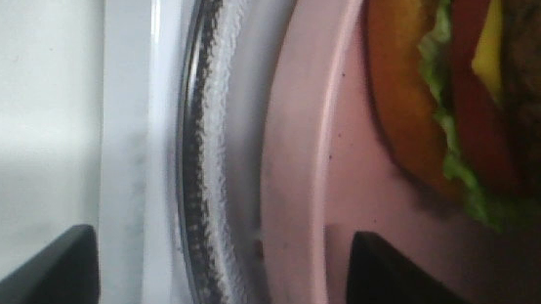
Prompt: In this view, are the fingertips located to the right of the pink plate located at (327,129)?
Response: no

Prompt: Toward which side of the frame must the burger located at (453,27) be moved to get to the pink plate located at (327,129)? Say left or right.
Response: left

Prompt: Ignoring left and right, is the pink plate located at (327,129) up or down from the burger located at (453,27) in the picture?
Response: down

Prompt: Moving forward 3 centimeters, would the gripper's fingertips go farther than the burger located at (453,27)?
Response: yes

